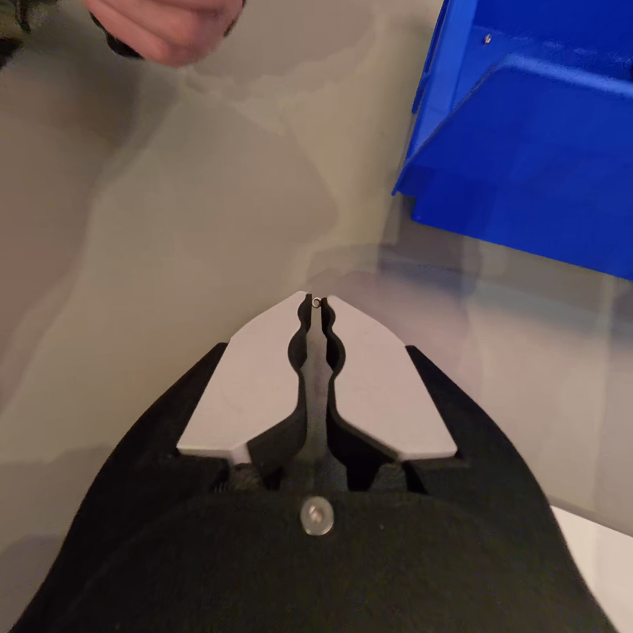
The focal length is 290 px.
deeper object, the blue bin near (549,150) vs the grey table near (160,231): grey table
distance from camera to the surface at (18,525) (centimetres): 14.1
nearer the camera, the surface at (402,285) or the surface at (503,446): surface at (503,446)
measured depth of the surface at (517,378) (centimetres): 16.2
